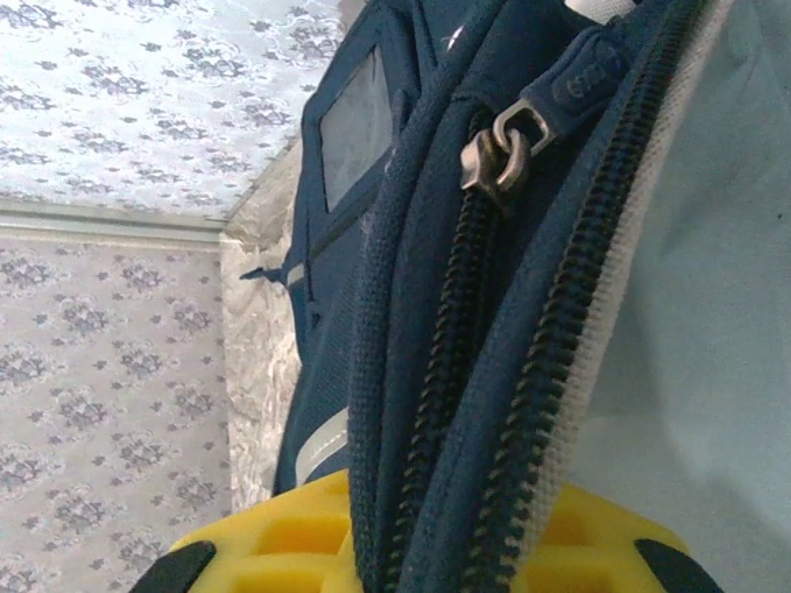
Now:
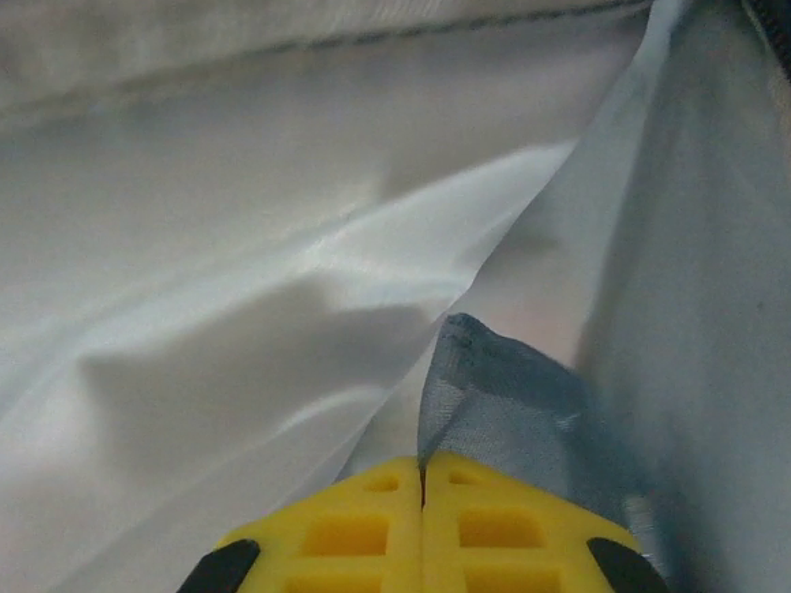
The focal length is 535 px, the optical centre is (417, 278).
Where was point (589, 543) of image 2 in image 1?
on the gripper
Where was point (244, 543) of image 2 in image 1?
on the gripper
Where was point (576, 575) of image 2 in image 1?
on the gripper
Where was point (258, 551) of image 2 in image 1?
on the gripper
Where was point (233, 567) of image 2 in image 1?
on the gripper
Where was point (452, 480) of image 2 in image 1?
on the gripper
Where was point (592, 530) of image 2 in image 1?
on the gripper
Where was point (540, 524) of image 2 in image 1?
on the gripper
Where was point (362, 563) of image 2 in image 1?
on the gripper
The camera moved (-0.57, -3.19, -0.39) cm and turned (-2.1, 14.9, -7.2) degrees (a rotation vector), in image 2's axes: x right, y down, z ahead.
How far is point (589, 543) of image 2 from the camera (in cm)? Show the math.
In image 1: it moves with the camera, so can't triangulate
Depth: about 6.2 cm
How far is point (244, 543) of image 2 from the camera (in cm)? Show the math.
In image 1: it moves with the camera, so can't triangulate
Depth: about 6.4 cm
